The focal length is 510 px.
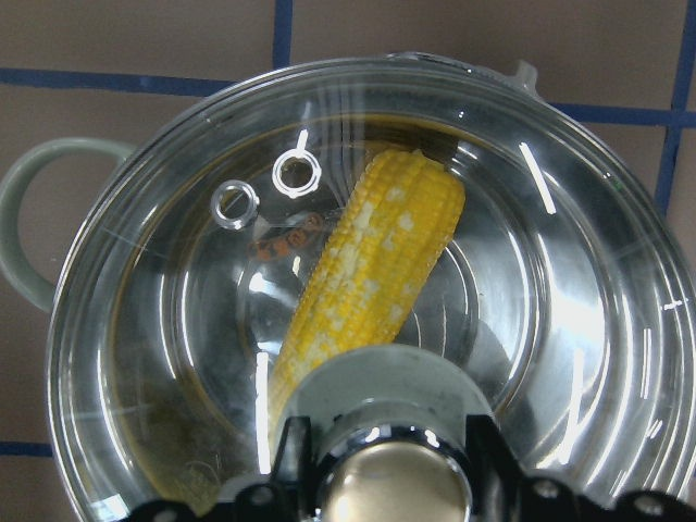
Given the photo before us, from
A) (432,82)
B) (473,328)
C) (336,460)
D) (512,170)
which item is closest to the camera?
(336,460)

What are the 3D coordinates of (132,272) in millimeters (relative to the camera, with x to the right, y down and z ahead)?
(-88, 5, 203)

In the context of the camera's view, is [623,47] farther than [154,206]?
Yes

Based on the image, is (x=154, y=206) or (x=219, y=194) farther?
(x=219, y=194)

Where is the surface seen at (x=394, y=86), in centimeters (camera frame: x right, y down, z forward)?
(1.6, -6.2, 17.9)

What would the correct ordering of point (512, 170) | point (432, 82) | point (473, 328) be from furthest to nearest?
point (473, 328), point (512, 170), point (432, 82)

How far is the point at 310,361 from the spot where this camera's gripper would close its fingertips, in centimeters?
8.5

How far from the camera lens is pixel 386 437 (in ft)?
0.430

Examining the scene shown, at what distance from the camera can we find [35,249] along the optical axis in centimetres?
31.3

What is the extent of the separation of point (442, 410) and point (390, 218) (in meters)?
0.096

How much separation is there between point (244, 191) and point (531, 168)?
0.122 metres

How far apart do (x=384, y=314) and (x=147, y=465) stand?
120 millimetres

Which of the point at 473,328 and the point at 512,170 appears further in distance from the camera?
the point at 473,328

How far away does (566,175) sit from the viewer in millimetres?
189

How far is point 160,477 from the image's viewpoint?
0.216m

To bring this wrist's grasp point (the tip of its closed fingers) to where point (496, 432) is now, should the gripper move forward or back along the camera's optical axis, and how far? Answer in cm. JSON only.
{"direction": "back", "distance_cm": 1.9}

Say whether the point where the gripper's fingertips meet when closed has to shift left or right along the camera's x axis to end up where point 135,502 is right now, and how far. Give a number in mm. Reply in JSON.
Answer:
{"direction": "left", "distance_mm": 99}

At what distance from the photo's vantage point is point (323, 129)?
199mm

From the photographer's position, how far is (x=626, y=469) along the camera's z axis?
0.683 feet

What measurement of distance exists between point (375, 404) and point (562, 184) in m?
0.111

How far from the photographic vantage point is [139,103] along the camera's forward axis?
29.9 cm

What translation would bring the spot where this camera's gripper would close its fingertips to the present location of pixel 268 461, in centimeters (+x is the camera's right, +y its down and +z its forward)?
(-5.6, 5.1, 11.4)

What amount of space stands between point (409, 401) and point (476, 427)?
0.067 feet

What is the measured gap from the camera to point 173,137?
178 millimetres

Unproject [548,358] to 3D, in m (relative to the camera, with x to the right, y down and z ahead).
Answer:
(0.102, 0.050, 0.260)

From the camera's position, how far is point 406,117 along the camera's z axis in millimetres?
188
